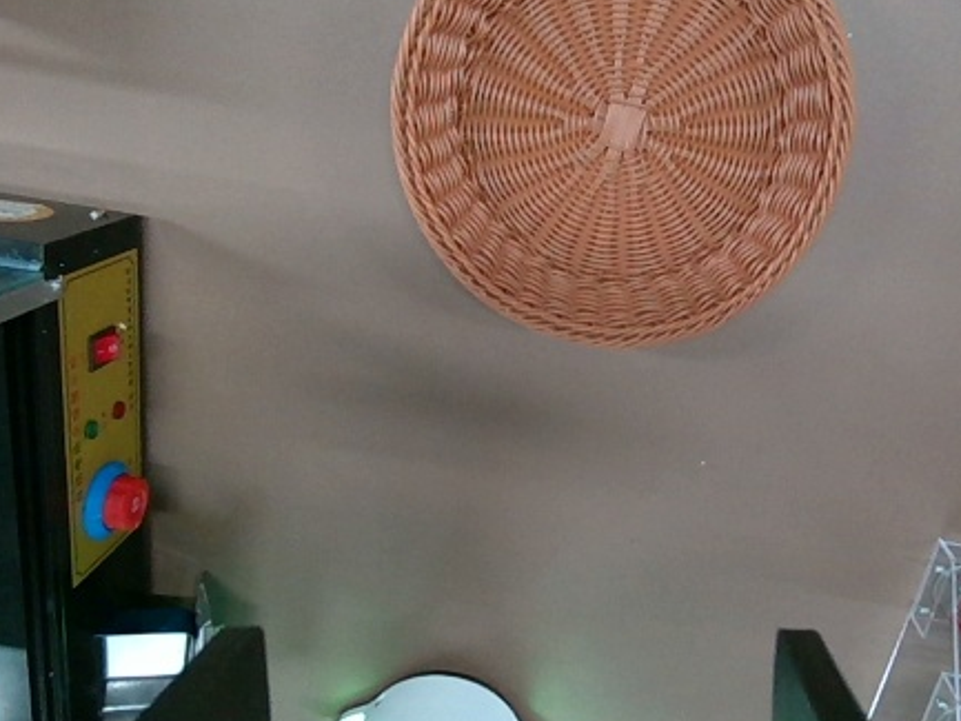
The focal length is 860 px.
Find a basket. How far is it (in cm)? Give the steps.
Position in the image: (622, 76)
Edges: (393, 106), (851, 106)
Size in pixels = 851 - 393 = 458 px
True size: about 28.9 cm
Distance from the camera = focal length * true size / size in pixels = 860 * 28.9 / 458 = 54.3 cm
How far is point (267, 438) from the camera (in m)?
0.677
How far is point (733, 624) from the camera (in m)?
0.723
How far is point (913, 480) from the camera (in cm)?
67.7
